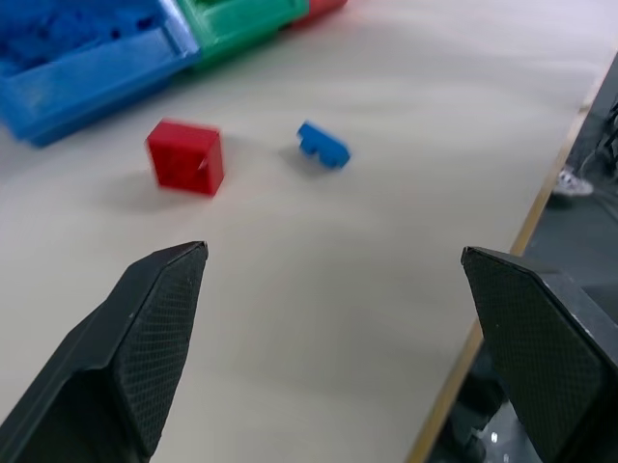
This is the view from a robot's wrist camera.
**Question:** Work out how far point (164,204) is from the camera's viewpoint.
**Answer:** 7.4 inches

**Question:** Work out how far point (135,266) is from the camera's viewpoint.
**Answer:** 3.0 inches

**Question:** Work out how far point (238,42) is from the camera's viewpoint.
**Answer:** 10.6 inches

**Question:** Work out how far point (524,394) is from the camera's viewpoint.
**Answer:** 2.9 inches

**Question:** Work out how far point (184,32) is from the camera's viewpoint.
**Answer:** 9.2 inches

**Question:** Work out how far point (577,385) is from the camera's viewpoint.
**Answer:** 2.4 inches

